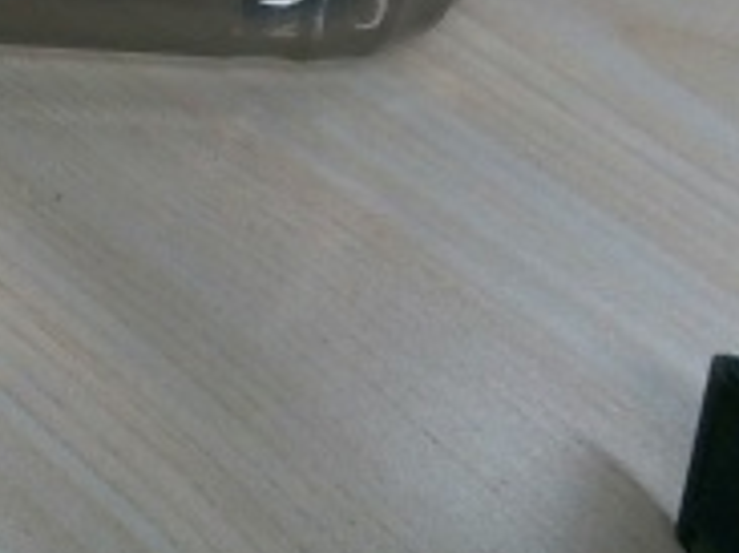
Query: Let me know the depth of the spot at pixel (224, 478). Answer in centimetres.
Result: 9.9 cm
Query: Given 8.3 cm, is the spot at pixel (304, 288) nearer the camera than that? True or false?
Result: False
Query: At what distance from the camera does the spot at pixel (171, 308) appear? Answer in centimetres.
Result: 10.8 cm
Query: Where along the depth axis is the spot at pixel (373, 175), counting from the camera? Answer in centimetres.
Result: 12.4 cm
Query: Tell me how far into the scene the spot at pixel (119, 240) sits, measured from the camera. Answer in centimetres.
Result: 11.1 cm
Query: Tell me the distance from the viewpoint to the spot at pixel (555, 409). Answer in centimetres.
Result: 11.1 cm
